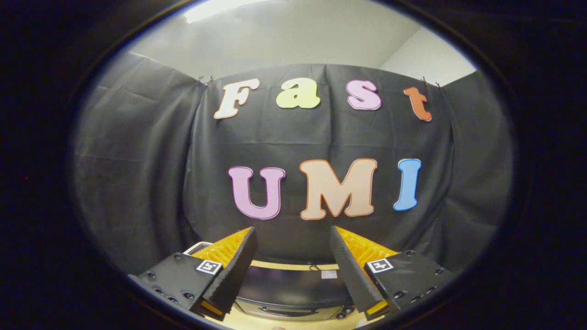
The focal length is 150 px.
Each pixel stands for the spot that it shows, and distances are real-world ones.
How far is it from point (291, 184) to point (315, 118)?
0.386 metres

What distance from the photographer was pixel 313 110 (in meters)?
0.693

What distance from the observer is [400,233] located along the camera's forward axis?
0.624 m

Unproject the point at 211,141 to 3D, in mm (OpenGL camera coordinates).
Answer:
(-493, 193, -759)

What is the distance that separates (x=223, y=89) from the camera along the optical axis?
0.772 metres

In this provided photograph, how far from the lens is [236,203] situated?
72.9cm

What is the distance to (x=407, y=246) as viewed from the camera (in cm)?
61.5

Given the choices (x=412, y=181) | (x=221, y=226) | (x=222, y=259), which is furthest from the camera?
(x=221, y=226)

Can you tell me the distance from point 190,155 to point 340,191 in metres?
0.903

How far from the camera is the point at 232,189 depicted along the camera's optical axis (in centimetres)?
73.3

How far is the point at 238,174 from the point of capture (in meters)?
0.729

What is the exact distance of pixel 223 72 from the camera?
0.849 meters

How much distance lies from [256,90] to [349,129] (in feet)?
1.921

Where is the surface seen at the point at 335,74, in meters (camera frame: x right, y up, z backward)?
(0.225, 0.641, -0.682)

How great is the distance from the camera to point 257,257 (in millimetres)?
710

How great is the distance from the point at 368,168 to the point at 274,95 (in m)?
0.663

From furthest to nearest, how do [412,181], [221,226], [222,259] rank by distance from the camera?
1. [221,226]
2. [412,181]
3. [222,259]

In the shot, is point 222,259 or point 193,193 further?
point 193,193

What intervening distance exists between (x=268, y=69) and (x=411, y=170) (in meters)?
1.086

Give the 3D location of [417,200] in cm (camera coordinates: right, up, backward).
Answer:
(66.0, -18.9, -61.3)

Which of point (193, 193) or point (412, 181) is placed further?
point (193, 193)

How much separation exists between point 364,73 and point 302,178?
825 millimetres

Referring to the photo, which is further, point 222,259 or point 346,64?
point 346,64
